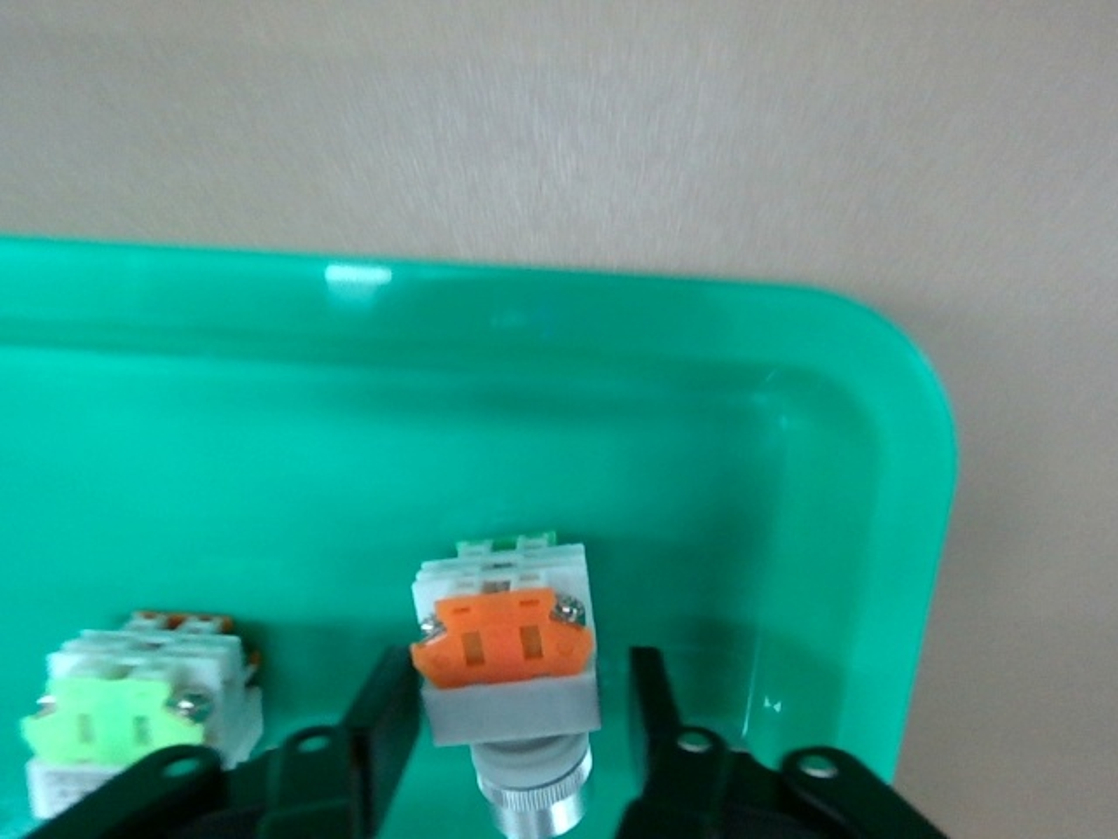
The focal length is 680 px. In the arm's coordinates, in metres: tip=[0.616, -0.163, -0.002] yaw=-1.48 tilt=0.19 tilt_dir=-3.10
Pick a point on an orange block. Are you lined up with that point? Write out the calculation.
Orange block: at (503, 644)
Where the gripper would land: (521, 683)
Gap right in the picture ≈ -0.001 m
Gap up in the picture ≈ 0.023 m
Picture right, in the arm's axes = (cos(yaw), sin(yaw)) = (cos(-1.48), sin(-1.48)) = (0.091, -0.996)
Picture up, in the arm's axes = (-sin(yaw), cos(yaw)) = (0.996, 0.091)
Move = gap right * picture right + gap up * picture up = -0.001 * (0.091, -0.996) + 0.023 * (0.996, 0.091) = (0.023, 0.003) m
Goal = tip + move = (0.616, -0.163) + (0.023, 0.003) = (0.639, -0.160) m
Length of the move = sqrt(0.023^2 + 0.003^2) = 0.023 m
Lined up (within 0.02 m)? 0.023 >= 0.02, so no
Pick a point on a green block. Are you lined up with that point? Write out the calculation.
Green block: at (128, 721)
Where the gripper would land: (521, 683)
Gap right in the picture ≈ -0.083 m
Gap up in the picture ≈ 0.007 m, after correcting for the viewing angle (in raw pixels, the point is below the landing spot)
Picture right, in the arm's axes = (cos(yaw), sin(yaw)) = (cos(-1.48), sin(-1.48)) = (0.091, -0.996)
Picture up, in the arm's axes = (-sin(yaw), cos(yaw)) = (0.996, 0.091)
Move = gap right * picture right + gap up * picture up = -0.083 * (0.091, -0.996) + 0.007 * (0.996, 0.091) = (-0.001, 0.083) m
Goal = tip + move = (0.616, -0.163) + (-0.001, 0.083) = (0.615, -0.080) m
Length of the move = sqrt((-0.001)^2 + 0.083^2) = 0.083 m
Lined up (within 0.02 m)? 0.083 >= 0.02, so no
